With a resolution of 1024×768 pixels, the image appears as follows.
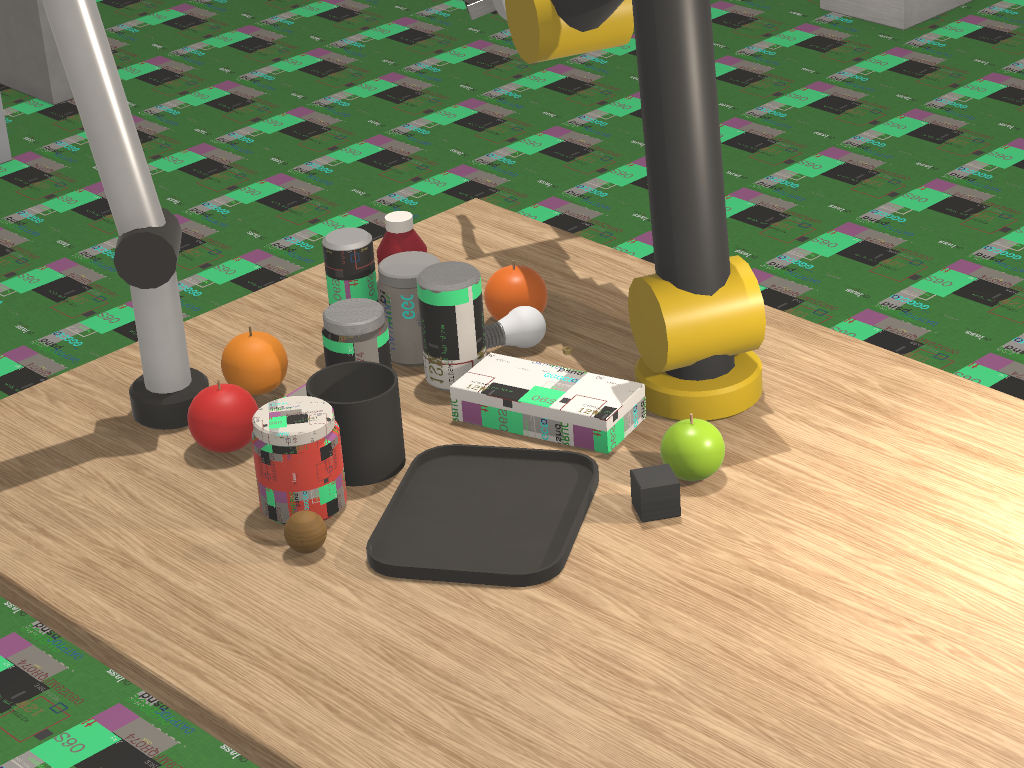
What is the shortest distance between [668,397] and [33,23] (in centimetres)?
322.2

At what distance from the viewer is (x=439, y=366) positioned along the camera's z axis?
251.9 centimetres

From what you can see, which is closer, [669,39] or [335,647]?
[335,647]

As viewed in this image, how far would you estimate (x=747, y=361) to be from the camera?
2.473m

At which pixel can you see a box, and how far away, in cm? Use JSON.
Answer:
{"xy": [548, 402], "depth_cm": 241.4}

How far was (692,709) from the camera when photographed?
200.6 centimetres

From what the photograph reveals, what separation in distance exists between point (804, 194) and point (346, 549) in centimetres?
257.2

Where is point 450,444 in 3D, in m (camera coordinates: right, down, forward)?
(-0.061, 0.060, 2.405)

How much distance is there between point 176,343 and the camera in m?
2.477

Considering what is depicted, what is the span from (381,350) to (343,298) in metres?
0.106

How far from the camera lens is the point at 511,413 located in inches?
95.80

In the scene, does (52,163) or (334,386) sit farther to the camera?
(52,163)

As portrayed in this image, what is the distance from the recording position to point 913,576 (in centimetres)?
216.2

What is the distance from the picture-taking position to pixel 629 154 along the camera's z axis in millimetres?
4918

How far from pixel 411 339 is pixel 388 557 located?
1.262 ft

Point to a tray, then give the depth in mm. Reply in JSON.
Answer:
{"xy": [484, 515], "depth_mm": 2299}

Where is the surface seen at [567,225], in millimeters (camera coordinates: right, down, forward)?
(105, -300, 4626)

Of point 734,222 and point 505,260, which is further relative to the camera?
point 734,222

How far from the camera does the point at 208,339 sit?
8.793 ft
